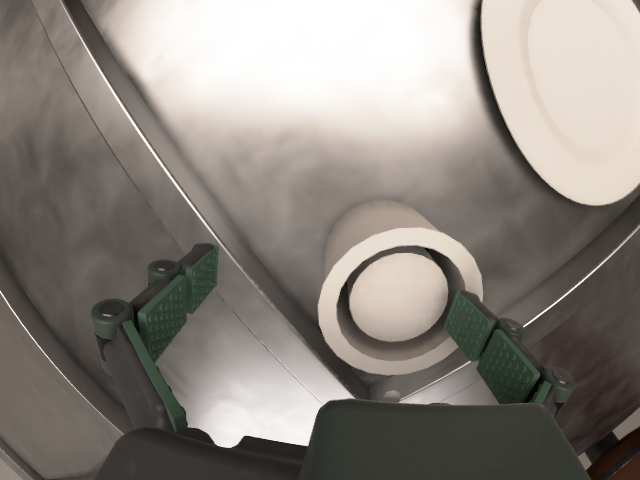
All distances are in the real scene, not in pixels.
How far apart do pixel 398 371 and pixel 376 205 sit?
114 mm

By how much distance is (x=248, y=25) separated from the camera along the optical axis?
202 mm

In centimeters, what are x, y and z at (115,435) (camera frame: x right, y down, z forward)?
(-27.9, 26.7, 31.4)

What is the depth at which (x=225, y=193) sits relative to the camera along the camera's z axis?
245mm

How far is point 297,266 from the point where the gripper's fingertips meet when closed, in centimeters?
9.8

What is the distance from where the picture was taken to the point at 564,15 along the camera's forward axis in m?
0.18

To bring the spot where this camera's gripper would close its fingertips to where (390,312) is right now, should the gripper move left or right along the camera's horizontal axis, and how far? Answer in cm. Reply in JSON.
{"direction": "right", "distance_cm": 3.0}

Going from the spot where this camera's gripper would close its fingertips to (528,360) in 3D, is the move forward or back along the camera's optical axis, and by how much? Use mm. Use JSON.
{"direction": "back", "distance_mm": 66}

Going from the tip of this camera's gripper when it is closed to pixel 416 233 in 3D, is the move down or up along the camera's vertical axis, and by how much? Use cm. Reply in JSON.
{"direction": "up", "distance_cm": 3.0}

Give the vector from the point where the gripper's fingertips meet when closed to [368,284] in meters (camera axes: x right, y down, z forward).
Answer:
(0.015, -0.001, 0.008)

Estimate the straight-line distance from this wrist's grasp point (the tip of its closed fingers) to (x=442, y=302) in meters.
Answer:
0.06

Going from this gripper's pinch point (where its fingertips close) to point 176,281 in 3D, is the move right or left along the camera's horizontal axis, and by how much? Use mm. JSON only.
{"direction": "left", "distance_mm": 71}

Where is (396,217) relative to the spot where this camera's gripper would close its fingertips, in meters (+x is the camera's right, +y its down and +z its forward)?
(0.034, -0.040, 0.017)

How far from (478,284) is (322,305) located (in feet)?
0.29

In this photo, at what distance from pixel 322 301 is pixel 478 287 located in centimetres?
8.9

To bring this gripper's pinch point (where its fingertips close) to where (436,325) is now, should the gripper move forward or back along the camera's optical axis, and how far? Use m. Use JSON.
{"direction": "forward", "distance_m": 0.025}

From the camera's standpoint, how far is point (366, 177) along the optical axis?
238mm

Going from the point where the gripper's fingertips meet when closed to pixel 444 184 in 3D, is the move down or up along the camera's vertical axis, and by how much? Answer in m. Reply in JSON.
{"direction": "up", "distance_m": 0.071}

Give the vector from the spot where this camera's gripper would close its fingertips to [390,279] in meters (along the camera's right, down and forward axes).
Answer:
(0.028, -0.004, 0.007)

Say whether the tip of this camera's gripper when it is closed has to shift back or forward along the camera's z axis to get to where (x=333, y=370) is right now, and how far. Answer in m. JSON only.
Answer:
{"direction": "forward", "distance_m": 0.086}
